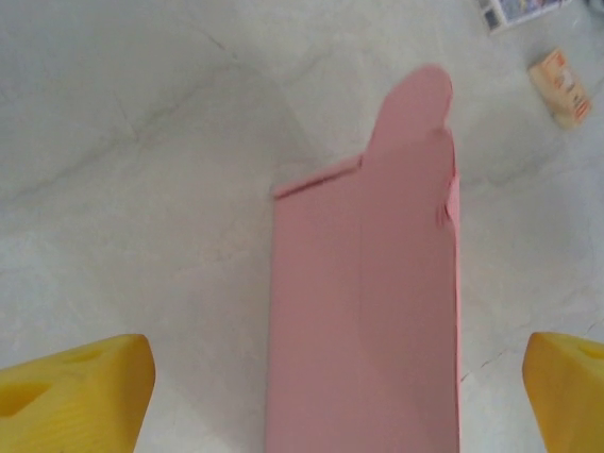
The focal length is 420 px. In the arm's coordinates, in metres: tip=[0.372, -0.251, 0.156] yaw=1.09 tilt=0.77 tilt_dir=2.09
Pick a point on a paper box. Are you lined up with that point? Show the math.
Paper box: at (357, 211)
Spot straight below the gripper: (211, 310)
Gap right in the picture ≈ 0.028 m
Gap up in the picture ≈ 0.039 m
Picture right, in the arm's axes = (cos(yaw), sin(yaw)) = (cos(1.09), sin(1.09)) = (0.462, 0.887)
Picture up, in the arm's axes = (-sin(yaw), cos(yaw)) = (-0.887, 0.462)
Move = gap right × picture right + gap up × picture up = 0.028 × (0.462, 0.887) + 0.039 × (-0.887, 0.462) = (-0.022, 0.043) m
New position = tip + move = (0.372, -0.251) + (-0.022, 0.043) = (0.350, -0.208) m
Distance to move = √((-0.022)² + 0.043²) = 0.048 m
Lined up (within 0.02 m)? 0.048 ≥ 0.02, so no
